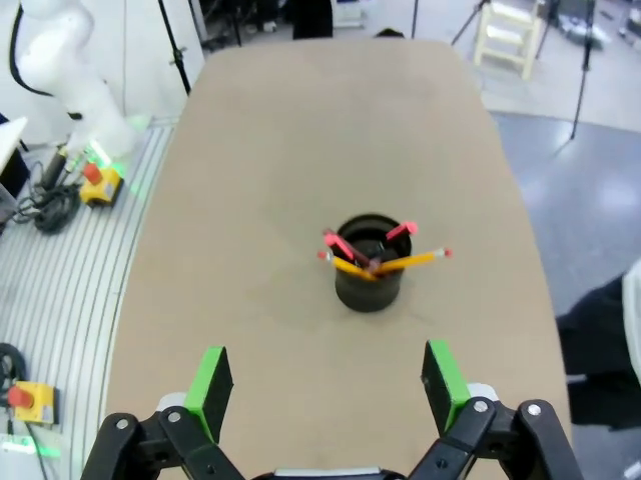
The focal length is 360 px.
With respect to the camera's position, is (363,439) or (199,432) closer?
(199,432)

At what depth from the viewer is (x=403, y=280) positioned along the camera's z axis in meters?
0.456

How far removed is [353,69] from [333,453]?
0.699 m

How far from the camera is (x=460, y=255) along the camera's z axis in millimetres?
468

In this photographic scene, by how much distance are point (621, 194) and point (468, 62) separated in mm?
1417

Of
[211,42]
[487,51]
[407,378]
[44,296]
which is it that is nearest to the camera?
[407,378]

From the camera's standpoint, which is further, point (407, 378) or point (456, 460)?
point (407, 378)

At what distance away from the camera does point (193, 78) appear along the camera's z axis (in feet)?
6.382

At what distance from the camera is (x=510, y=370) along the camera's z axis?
384mm

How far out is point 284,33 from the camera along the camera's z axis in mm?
2563

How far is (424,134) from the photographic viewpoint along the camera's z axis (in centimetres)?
58.8

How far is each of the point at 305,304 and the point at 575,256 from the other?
5.196 ft

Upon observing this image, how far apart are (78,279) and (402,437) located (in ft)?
2.246

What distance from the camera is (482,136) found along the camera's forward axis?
22.83 inches

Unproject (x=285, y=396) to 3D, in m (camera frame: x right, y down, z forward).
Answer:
(-0.040, 0.171, 0.394)

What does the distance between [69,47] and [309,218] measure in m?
0.620

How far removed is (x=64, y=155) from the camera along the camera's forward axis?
81.8cm

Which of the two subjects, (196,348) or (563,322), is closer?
(196,348)

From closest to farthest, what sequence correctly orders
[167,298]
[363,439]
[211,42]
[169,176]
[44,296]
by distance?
[363,439] → [167,298] → [169,176] → [44,296] → [211,42]

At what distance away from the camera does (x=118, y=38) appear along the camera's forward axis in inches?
47.37

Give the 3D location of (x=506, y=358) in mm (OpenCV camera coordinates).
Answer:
(228, 135, 392)

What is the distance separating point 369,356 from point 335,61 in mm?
623

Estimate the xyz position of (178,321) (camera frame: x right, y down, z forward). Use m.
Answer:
(-0.187, 0.097, 0.448)
